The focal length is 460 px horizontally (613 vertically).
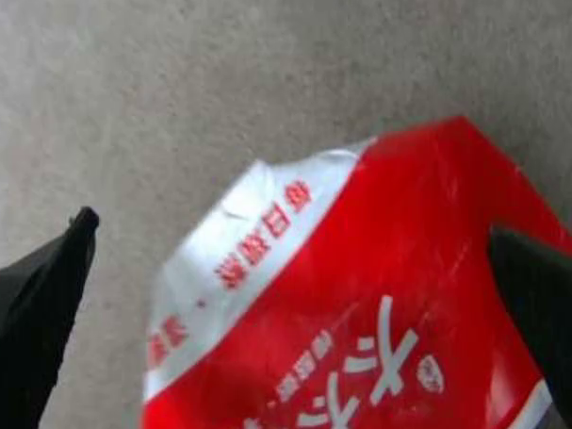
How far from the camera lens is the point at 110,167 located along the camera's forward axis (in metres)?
0.181

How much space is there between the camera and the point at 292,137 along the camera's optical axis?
7.24 inches

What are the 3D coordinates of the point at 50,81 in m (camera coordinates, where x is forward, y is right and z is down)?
(0.195, -0.103, -0.043)

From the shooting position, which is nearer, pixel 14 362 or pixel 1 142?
pixel 14 362

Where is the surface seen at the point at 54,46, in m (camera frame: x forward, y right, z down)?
(0.199, -0.103, -0.056)

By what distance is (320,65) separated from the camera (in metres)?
0.186

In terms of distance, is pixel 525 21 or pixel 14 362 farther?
pixel 525 21

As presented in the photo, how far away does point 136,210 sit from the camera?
0.177 metres

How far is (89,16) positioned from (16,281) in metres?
0.139

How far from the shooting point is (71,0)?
20.3 cm

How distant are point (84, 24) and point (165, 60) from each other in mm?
43

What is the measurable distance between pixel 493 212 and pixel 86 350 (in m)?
0.145

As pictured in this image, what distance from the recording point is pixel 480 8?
0.587 feet

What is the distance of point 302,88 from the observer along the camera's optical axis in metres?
0.185

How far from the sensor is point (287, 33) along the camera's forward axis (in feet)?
0.612

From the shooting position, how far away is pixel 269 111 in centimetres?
18.5

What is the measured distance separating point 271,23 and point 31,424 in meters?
0.142

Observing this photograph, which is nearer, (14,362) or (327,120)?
(14,362)

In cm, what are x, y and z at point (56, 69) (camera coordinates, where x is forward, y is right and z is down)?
(19.5, -10.0, -4.7)

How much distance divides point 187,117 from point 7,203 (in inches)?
3.21
